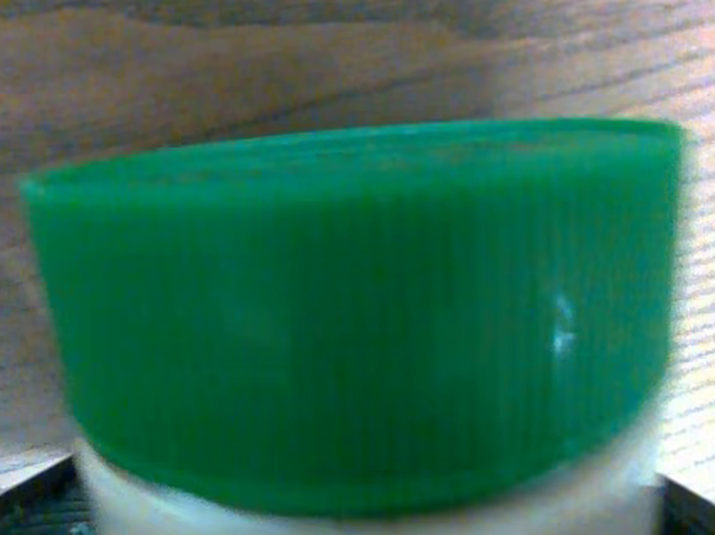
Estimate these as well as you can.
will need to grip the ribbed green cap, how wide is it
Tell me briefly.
The ribbed green cap: about 6.4 cm.
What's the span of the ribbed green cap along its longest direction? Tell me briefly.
12.0 cm or so.
